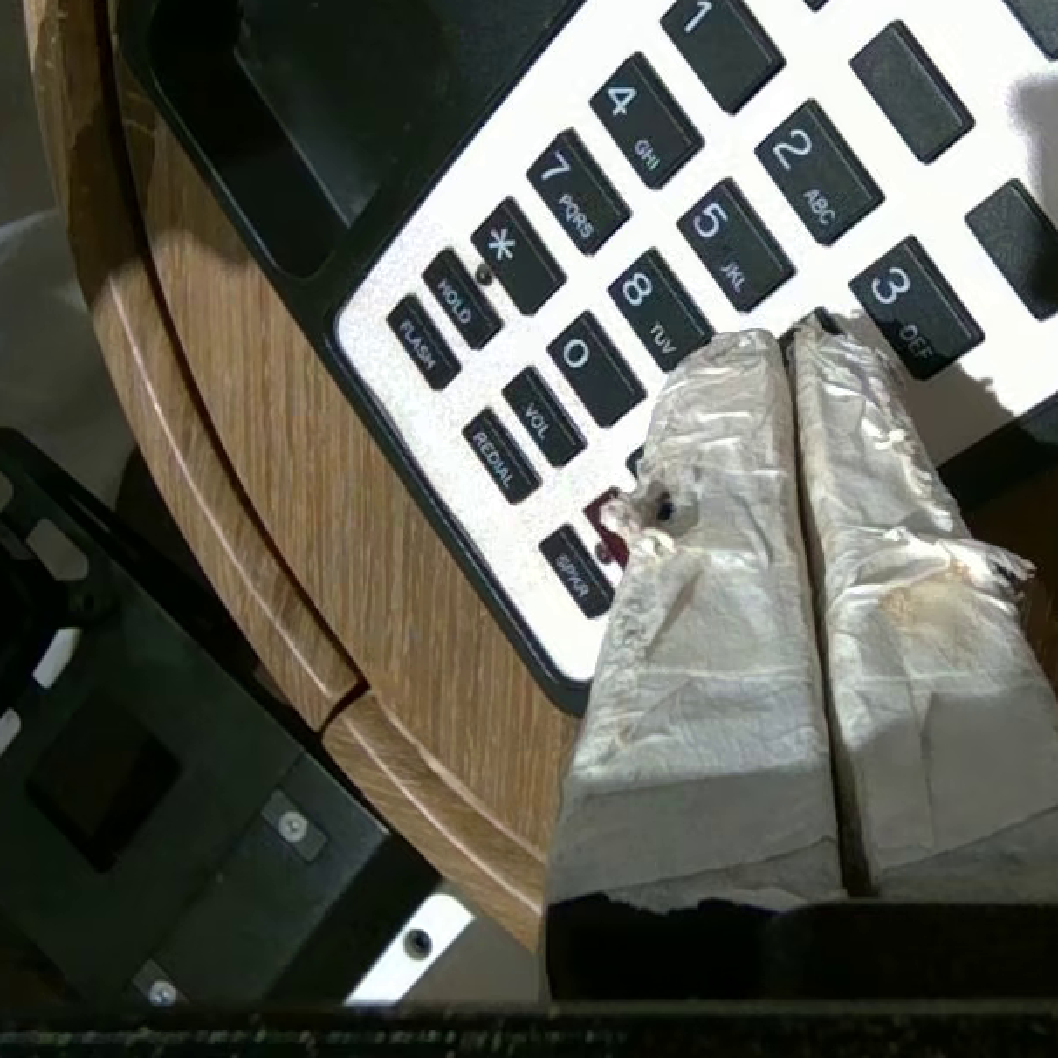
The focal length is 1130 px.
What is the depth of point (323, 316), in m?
0.190
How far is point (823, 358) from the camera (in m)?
0.116
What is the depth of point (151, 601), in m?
0.450
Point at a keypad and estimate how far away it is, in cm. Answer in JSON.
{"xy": [570, 182], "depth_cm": 15.1}
